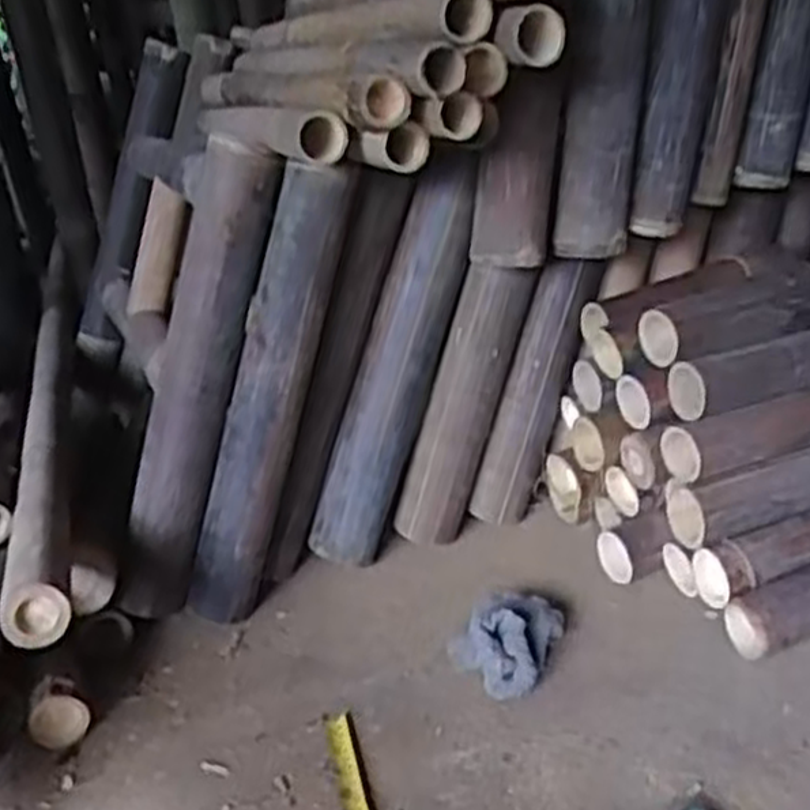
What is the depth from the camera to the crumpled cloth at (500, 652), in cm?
95.4
